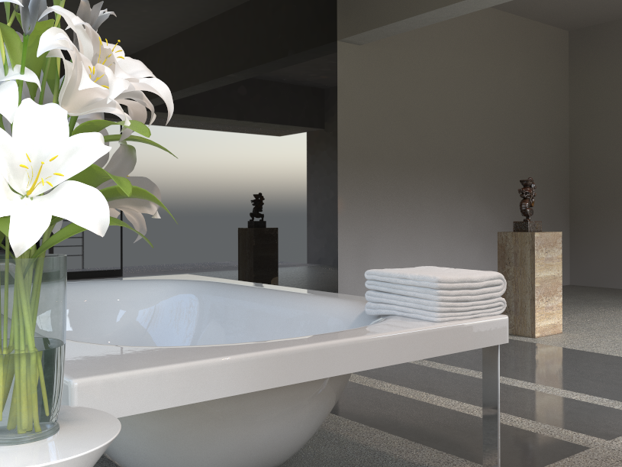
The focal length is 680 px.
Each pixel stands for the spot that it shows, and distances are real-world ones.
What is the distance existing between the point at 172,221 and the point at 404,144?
8.25ft

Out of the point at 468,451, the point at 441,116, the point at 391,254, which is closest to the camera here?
the point at 468,451

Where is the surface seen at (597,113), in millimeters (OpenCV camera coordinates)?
(3272, -1373, 7836)

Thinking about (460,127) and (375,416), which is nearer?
(375,416)

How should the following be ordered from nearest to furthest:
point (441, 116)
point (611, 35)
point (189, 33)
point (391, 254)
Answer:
point (189, 33) < point (391, 254) < point (441, 116) < point (611, 35)

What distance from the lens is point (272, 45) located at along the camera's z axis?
5.33m

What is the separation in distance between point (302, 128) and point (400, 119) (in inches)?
46.2

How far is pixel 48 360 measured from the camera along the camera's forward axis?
96 centimetres

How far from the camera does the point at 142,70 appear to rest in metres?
1.04

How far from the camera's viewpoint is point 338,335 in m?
1.70

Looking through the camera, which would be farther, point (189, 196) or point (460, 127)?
point (460, 127)

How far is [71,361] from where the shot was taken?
138cm

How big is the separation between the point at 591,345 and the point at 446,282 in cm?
281

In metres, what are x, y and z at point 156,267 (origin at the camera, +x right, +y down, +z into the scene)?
(-1.08, 0.24, 4.72)

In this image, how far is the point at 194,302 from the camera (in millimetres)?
3066

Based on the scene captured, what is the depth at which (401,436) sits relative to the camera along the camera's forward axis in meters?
2.50

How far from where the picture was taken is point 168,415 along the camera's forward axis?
66.5 inches

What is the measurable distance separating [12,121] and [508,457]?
77.8 inches

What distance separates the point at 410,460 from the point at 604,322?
3506 millimetres

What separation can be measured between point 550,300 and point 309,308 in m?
2.70

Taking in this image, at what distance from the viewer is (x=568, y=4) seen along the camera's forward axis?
279 inches

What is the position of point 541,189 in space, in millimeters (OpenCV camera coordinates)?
(2604, -503, 7746)

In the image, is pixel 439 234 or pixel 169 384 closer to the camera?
pixel 169 384
